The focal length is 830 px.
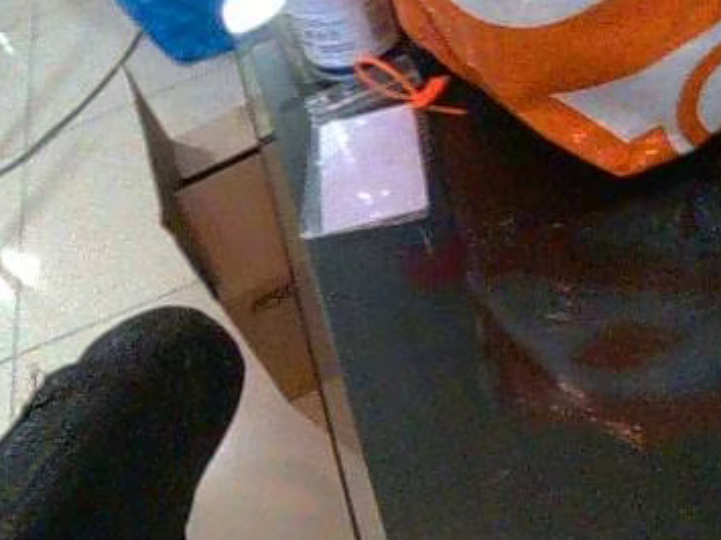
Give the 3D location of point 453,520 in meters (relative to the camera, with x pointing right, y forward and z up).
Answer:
(0.036, 0.309, -0.095)

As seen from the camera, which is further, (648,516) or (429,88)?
(429,88)

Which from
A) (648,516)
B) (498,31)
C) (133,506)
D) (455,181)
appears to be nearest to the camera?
(133,506)

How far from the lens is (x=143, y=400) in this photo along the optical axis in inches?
3.18

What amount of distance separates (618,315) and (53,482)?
0.989 ft

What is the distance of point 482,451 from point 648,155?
14.9 cm

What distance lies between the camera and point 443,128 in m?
0.432

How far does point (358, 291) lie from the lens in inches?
15.39

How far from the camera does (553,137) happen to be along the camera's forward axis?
1.216 feet

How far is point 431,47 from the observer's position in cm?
42.0

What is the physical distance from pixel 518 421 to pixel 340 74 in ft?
0.833

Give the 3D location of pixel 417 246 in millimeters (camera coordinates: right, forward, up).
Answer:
(28, 394, 11)

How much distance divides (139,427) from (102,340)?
1.3cm

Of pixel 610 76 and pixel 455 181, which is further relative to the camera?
pixel 455 181

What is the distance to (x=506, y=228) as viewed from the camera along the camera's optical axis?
0.383 metres

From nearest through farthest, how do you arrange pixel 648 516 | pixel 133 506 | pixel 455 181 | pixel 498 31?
1. pixel 133 506
2. pixel 648 516
3. pixel 498 31
4. pixel 455 181

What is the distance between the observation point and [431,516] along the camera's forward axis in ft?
1.028

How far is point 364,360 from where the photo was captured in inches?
14.53

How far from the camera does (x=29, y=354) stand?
1.390m

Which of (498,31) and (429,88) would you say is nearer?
(498,31)

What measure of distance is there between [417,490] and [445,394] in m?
0.043

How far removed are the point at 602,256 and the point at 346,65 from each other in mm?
205

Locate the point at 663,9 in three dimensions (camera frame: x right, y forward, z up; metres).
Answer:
(0.115, 0.308, 0.099)
